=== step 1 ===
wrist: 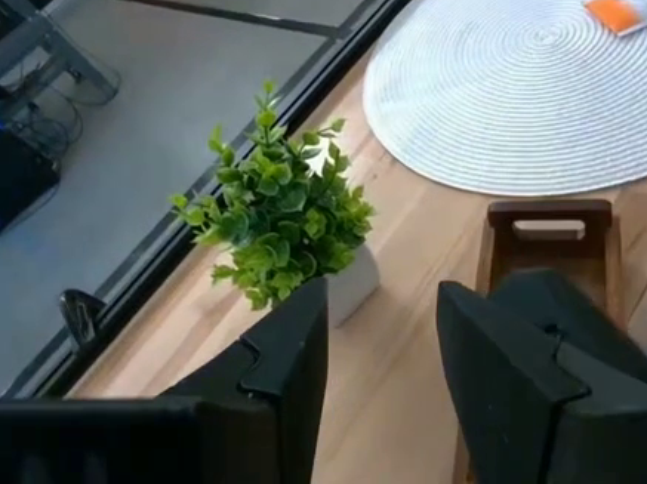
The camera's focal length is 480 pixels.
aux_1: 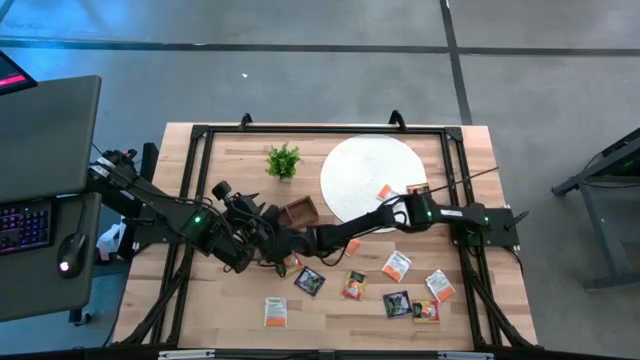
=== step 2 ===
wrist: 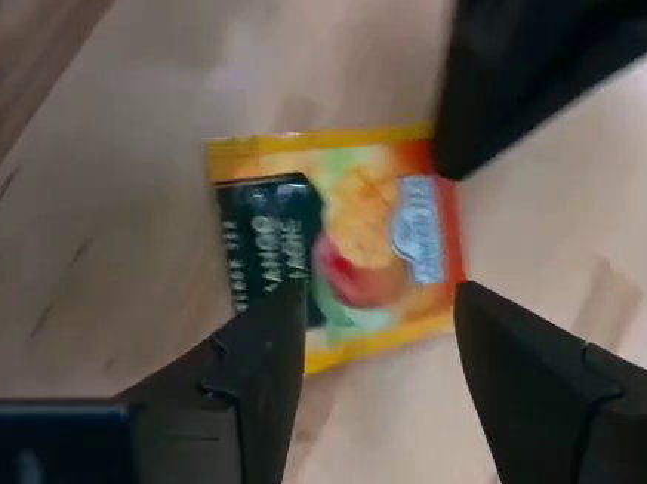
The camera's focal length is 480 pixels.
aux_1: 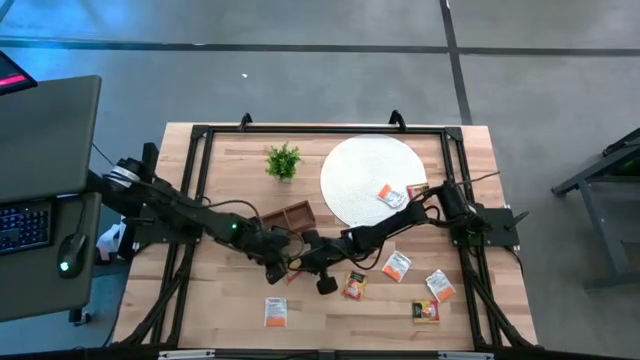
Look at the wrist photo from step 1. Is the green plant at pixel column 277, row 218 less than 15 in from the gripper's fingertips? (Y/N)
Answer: Y.
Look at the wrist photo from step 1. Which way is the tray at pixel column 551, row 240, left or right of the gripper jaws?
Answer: The answer is right.
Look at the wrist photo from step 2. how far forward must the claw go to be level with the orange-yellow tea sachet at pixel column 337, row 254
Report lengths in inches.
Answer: I'd say 1.1 in.
